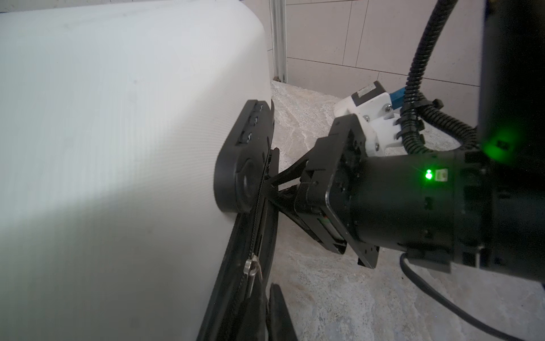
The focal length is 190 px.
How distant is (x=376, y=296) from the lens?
0.609 feet

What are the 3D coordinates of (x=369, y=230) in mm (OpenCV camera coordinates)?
(66, 29, 118)

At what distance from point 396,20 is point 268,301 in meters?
0.573

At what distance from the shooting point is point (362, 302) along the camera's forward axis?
0.604 feet

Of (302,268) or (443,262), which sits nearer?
(443,262)

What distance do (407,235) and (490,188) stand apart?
3.9cm

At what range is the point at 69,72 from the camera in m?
0.051

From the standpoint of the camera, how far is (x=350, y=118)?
129 millimetres

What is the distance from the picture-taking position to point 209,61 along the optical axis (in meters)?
0.081

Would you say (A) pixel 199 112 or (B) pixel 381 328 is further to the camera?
(B) pixel 381 328

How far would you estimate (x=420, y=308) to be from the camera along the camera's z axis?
17.5cm

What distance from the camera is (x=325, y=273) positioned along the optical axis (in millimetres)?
205

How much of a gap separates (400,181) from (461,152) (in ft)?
0.095

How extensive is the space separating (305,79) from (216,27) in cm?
63.7

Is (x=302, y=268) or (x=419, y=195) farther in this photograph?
(x=302, y=268)

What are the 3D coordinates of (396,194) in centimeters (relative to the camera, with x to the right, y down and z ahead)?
(7.5, 0.7, 10.8)

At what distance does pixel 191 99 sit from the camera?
2.68 inches
